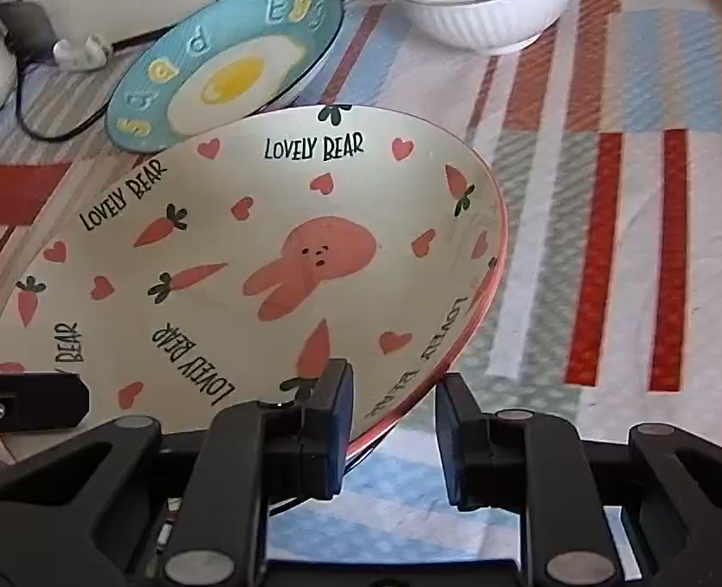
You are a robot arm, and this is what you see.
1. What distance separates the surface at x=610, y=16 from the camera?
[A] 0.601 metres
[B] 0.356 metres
B
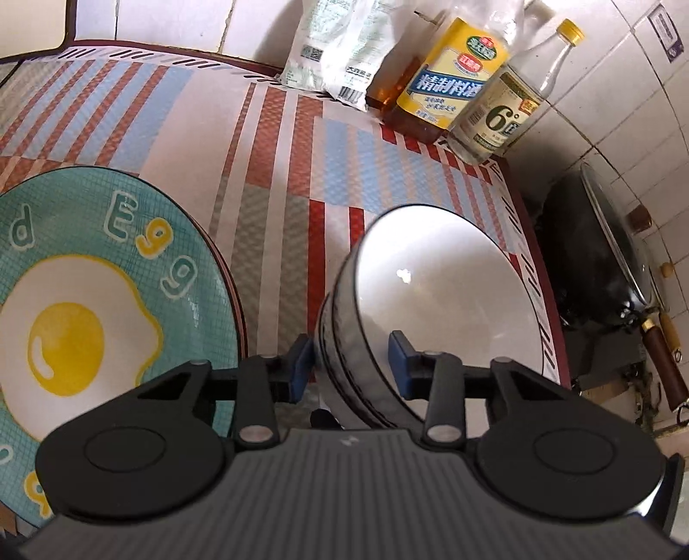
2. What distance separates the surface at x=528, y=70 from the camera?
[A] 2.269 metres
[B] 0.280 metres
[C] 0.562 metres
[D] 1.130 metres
B
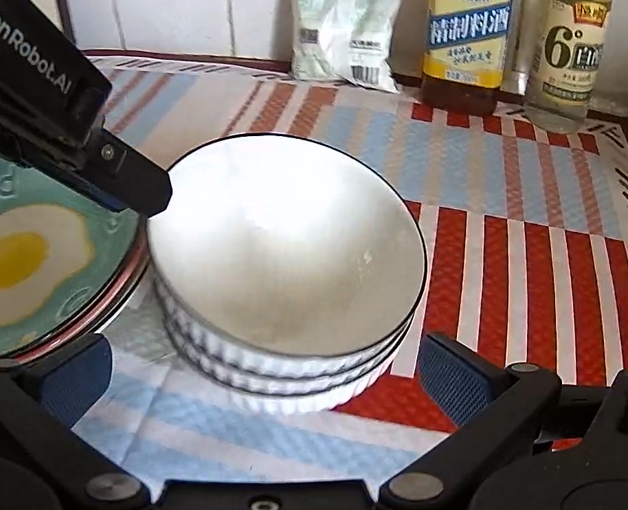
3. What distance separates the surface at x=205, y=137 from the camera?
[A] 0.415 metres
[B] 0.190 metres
A
